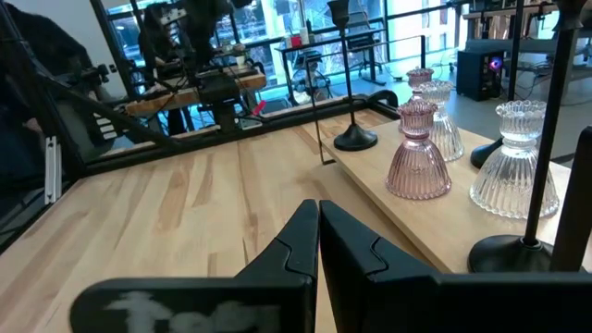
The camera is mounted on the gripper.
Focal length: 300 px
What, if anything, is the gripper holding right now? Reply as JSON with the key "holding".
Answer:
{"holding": null}
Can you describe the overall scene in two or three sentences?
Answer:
A black gripper reaches over a light wooden work surface, with ribbed glass pieces, some pink and some clear, standing on the right beside slender black stands. A large black-framed mirror or window-like panel leans along the back left, showing dark equipment. Behind it all is a bright indoor space with big windows, a red table and a dark computer case.
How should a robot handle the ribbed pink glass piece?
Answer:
Grip it gently around its narrow waist and keep it upright, since glass can break.
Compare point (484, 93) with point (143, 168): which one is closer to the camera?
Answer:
Point (143, 168).
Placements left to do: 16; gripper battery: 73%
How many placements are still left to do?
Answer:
16 placements
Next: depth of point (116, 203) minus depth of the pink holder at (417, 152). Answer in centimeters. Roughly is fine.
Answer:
About 23 centimetres.
